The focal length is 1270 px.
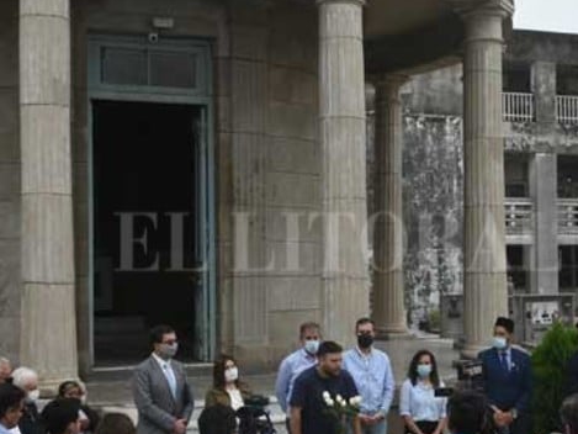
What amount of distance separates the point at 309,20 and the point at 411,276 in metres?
22.8

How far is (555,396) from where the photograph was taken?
13.6m

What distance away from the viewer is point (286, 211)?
18.4 meters

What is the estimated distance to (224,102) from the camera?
17659mm

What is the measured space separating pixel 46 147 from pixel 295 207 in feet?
17.8

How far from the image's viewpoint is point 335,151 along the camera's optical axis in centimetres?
1528

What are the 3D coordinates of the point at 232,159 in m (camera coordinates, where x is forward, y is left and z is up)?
(17.70, 0.78, 0.80)

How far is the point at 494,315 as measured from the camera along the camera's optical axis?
1789cm

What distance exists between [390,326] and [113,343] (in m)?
4.93

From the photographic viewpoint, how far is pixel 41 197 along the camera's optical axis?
45.5ft

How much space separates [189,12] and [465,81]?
4.24 m

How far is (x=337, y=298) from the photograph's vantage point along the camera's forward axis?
15207 mm

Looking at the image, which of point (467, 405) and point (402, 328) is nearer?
point (467, 405)

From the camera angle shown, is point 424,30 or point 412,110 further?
point 412,110

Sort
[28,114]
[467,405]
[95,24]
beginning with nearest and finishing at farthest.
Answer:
[467,405], [28,114], [95,24]

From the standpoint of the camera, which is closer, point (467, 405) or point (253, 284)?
point (467, 405)

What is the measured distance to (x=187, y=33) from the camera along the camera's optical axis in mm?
17398

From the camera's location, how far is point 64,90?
14024 mm

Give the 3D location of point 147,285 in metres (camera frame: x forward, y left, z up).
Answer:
(25.81, 2.87, -1.39)

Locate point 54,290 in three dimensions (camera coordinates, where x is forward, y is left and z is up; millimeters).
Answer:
(13869, 2539, -798)

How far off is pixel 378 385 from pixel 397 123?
1244 cm

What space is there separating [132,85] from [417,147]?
81.6 feet

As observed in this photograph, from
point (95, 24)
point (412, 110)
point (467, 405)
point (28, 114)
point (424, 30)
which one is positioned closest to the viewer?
point (467, 405)
